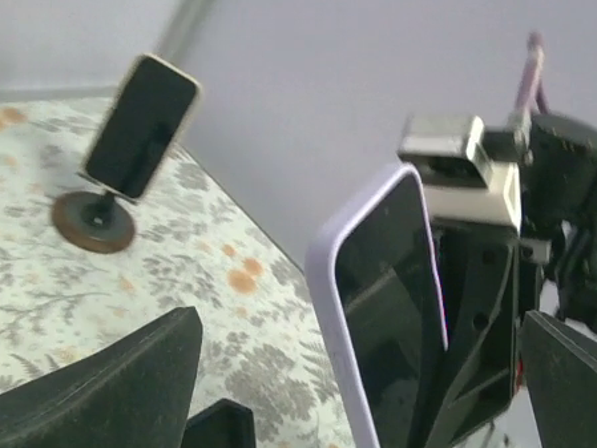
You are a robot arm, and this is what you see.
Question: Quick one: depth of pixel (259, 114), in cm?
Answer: Maybe 91.2 cm.

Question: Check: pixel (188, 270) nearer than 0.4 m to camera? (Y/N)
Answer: N

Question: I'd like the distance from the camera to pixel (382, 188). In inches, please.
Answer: Close to 8.3 in.

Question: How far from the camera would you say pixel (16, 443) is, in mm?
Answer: Roughly 74 mm.

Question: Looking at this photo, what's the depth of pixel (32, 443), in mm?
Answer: Pixel (32, 443) sits about 77 mm away.

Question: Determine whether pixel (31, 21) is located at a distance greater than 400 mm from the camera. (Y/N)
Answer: Y

